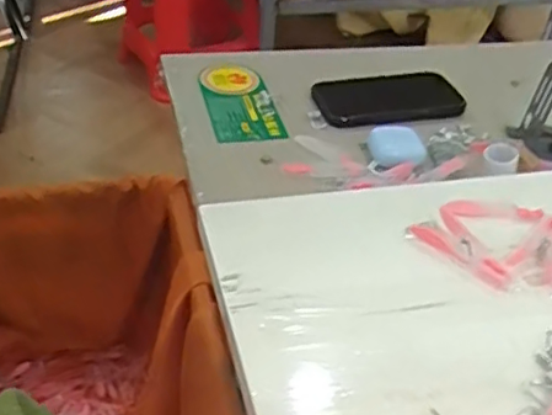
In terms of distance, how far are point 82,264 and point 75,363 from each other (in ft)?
0.679

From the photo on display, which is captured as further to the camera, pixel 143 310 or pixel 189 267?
pixel 143 310

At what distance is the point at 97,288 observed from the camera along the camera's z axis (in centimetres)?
121.8

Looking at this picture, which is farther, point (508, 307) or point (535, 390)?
point (508, 307)

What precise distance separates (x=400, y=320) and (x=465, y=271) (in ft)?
0.223

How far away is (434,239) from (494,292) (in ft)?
0.190

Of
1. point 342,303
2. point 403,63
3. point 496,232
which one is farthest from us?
point 403,63

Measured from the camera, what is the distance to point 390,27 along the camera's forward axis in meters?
2.303

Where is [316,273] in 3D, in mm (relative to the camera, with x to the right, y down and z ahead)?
(28, 45, 477)

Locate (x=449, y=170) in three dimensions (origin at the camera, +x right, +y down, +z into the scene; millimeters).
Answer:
(151, -32, 607)

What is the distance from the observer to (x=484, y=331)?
452mm

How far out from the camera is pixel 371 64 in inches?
31.82

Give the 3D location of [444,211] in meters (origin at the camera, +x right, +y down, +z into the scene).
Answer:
(0.130, 0.003, 0.537)

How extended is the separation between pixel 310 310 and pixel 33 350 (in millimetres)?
952

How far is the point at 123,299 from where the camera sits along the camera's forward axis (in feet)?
4.117

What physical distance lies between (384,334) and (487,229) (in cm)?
13.5

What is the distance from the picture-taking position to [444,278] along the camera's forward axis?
483 mm

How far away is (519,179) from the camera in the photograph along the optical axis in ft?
1.925

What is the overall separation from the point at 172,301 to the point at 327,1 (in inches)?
58.89

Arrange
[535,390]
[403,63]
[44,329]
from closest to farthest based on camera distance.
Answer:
[535,390] < [403,63] < [44,329]

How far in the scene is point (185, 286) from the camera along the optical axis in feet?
3.198

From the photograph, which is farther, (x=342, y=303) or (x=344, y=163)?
(x=344, y=163)

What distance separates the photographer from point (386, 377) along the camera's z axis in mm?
417
